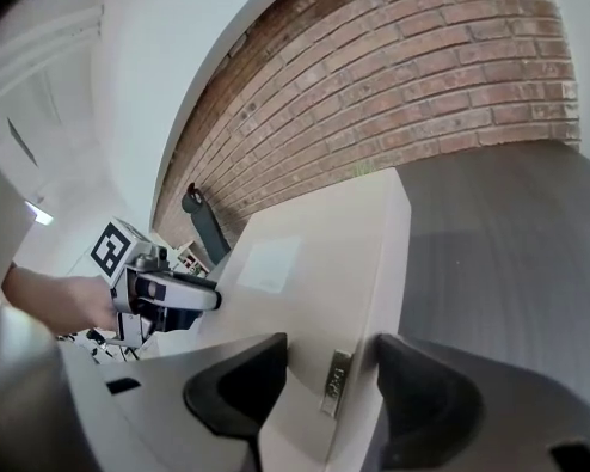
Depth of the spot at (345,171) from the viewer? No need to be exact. Maybe 654 millimeters.
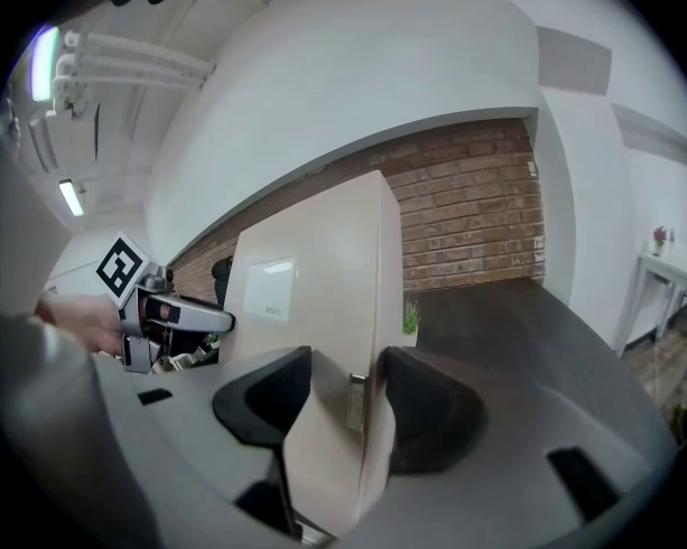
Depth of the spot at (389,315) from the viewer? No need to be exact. Maybe 102 millimeters.
